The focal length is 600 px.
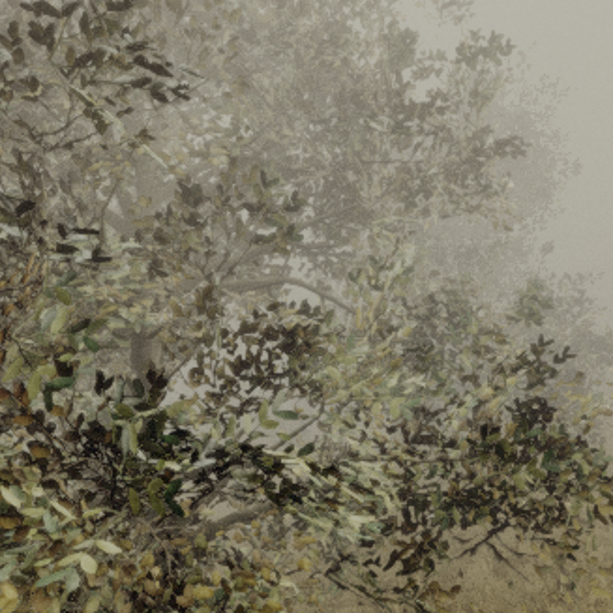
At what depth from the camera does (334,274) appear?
12.2 metres

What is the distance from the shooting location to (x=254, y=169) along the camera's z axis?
640cm

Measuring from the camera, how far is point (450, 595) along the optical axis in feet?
22.6

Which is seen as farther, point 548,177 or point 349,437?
point 548,177

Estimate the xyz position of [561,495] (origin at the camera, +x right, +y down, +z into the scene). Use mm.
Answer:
(3047, 2204, 7076)

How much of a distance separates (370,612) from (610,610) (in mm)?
4130

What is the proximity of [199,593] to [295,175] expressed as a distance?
762 cm

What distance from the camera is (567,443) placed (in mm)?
7547

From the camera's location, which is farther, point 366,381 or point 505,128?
point 505,128

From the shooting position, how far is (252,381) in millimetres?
5726

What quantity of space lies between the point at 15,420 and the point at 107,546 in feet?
3.06

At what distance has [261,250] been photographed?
33.5 feet

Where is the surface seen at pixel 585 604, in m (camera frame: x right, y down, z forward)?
(4.60, 4.80, 9.88)

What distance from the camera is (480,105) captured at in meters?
9.33

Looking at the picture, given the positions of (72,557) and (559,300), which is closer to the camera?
(72,557)

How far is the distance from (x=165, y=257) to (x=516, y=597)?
30.9 ft

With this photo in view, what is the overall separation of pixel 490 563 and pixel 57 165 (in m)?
10.8

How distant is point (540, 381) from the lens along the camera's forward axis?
7.85 meters

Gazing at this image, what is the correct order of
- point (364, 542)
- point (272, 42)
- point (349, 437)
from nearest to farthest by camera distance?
point (364, 542)
point (349, 437)
point (272, 42)

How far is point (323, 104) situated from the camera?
1161cm

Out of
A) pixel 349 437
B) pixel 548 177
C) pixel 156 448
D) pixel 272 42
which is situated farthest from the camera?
pixel 548 177

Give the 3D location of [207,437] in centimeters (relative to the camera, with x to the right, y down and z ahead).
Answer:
(-85, 112, 555)

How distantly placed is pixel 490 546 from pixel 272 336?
4.50 m
